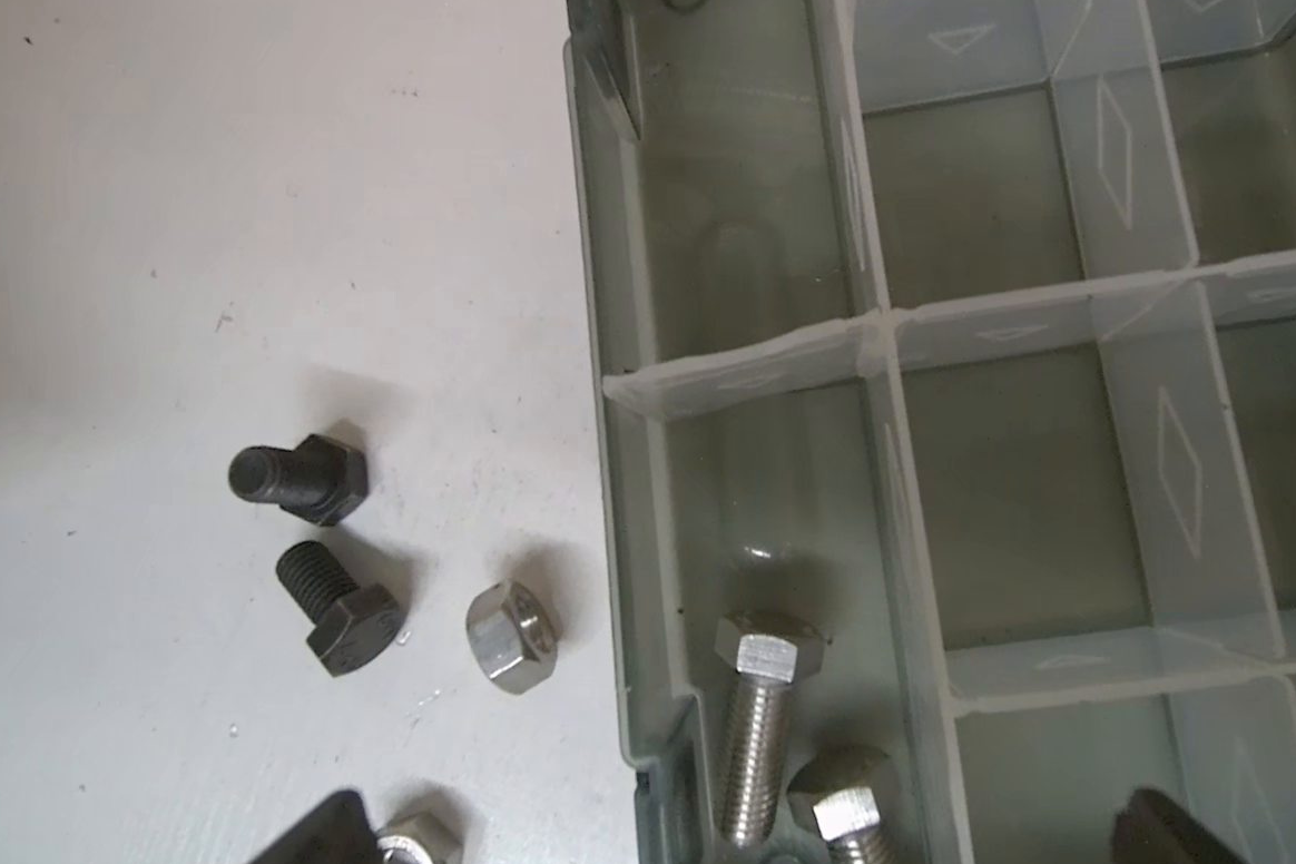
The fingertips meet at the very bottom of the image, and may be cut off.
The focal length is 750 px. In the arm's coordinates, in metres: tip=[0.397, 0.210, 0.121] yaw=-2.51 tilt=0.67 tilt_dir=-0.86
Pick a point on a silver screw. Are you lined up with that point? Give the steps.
Silver screw: at (768, 645)
Going straight down, the gripper lands at: (760, 709)
Offset right in the picture ≈ 0.002 m
Offset up in the picture ≈ 0.015 m
Picture right, in the arm's axes = (cos(yaw), sin(yaw)) = (cos(-2.51), sin(-2.51)) = (-0.807, -0.590)
Picture up, in the arm's axes = (-sin(yaw), cos(yaw)) = (0.590, -0.807)
Move = offset right × picture right + offset up × picture up = 0.002 × (-0.807, -0.590) + 0.015 × (0.590, -0.807) = (0.007, -0.013) m
Goal = tip + move = (0.397, 0.210) + (0.007, -0.013) = (0.404, 0.197) m
Length of the move = √(0.007² + (-0.013)²) = 0.015 m
Lined up (within 0.02 m)? 0.015 < 0.02, so yes
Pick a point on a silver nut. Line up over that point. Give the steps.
Silver nut: at (509, 622)
Going straight down, the gripper lands at: (760, 709)
Offset right in the picture ≈ -0.062 m
Offset up in the picture ≈ 0.018 m
Picture right, in the arm's axes = (cos(yaw), sin(yaw)) = (cos(-2.51), sin(-2.51)) = (-0.807, -0.590)
Picture up, in the arm's axes = (-sin(yaw), cos(yaw)) = (0.590, -0.807)
Move = offset right × picture right + offset up × picture up = -0.062 × (-0.807, -0.590) + 0.018 × (0.590, -0.807) = (0.061, 0.022) m
Goal = tip + move = (0.397, 0.210) + (0.061, 0.022) = (0.458, 0.232) m
Length of the move = √(0.061² + 0.022²) = 0.065 m
Lined up before moving (within 0.02 m)? 0.065 ≥ 0.02, so no
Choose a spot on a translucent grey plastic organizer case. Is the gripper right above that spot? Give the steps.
Translucent grey plastic organizer case: at (1058, 390)
Going straight down, the gripper lands at: (760, 709)
Offset right in the picture ≈ 0.082 m
Offset up in the picture ≈ 0.074 m
Picture right, in the arm's axes = (cos(yaw), sin(yaw)) = (cos(-2.51), sin(-2.51)) = (-0.807, -0.590)
Picture up, in the arm's axes = (-sin(yaw), cos(yaw)) = (0.590, -0.807)
Move = offset right × picture right + offset up × picture up = 0.082 × (-0.807, -0.590) + 0.074 × (0.590, -0.807) = (-0.023, -0.108) m
Goal = tip + move = (0.397, 0.210) + (-0.023, -0.108) = (0.374, 0.102) m
Length of the move = √((-0.023)² + (-0.108)²) = 0.110 m
Lined up (within 0.02 m)? 0.110 ≥ 0.02, so no
